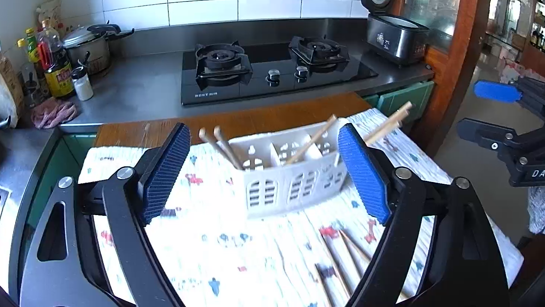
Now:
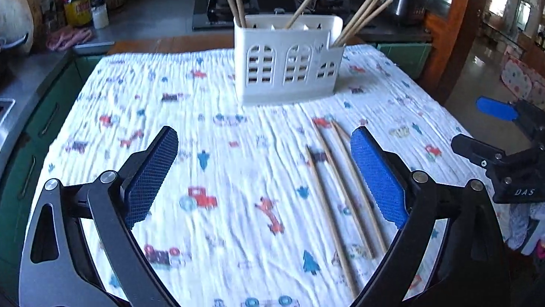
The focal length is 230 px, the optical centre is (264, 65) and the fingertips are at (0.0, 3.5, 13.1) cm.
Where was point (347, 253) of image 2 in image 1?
out of view
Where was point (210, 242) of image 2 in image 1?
out of view
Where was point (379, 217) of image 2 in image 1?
out of view
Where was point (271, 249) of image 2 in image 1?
out of view
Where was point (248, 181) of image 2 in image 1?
[260, 304]
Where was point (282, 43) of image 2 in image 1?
[285, 176]
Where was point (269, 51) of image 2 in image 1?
[271, 183]
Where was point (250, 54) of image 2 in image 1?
[250, 188]
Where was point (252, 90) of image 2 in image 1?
[254, 211]
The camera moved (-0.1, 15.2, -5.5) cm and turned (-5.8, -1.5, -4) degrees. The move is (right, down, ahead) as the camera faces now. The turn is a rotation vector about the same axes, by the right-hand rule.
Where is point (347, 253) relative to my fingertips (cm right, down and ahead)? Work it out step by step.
Match in image 1: out of view, so can't triangulate
Depth ~ 17.9 cm
Right of the camera ~ 9.1 cm
Down from the camera ~ 20.8 cm
Offset = (right, down, depth) - fingertips = (9.1, 20.8, 17.9) - (0.0, 3.5, 13.1) = (9.1, 17.3, 4.8) cm
Would the fingertips close on that exact spot? no
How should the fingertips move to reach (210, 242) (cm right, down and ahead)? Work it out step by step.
Match in image 1: out of view, so can't triangulate
Depth ~ 18.9 cm
Right of the camera ~ -5.9 cm
Down from the camera ~ 19.1 cm
Offset = (right, down, depth) - fingertips = (-5.9, 19.1, 18.9) - (0.0, 3.5, 13.1) = (-5.9, 15.6, 5.8) cm
Would the fingertips close on that exact spot? no
